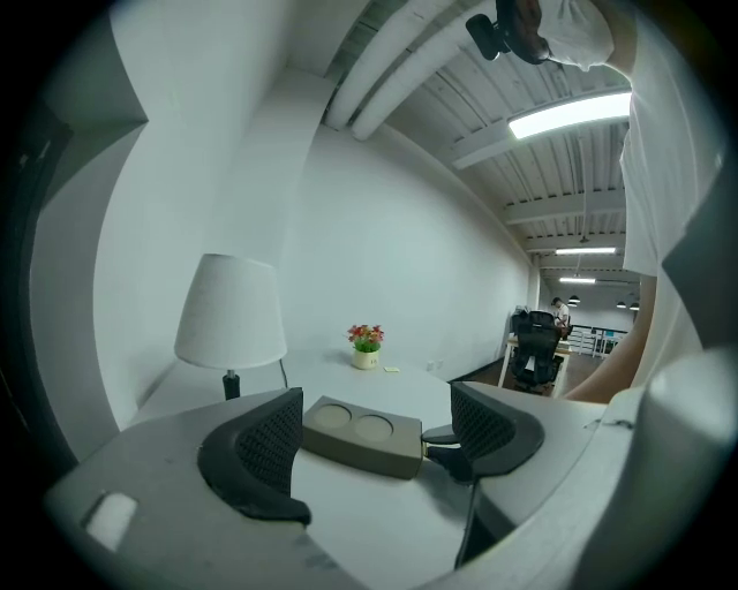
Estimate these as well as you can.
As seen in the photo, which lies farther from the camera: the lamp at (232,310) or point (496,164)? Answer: Of the lamp at (232,310) and point (496,164), the camera is farther from point (496,164).
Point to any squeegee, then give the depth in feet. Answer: I can't find the squeegee in this picture.
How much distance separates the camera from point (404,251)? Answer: The estimated depth of point (404,251) from the camera is 4.8 feet.
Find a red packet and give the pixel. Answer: I'd need a view that shows the red packet, and this one doesn't.
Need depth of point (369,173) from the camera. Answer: Along the camera's viewing axis, point (369,173) is 4.1 feet out.
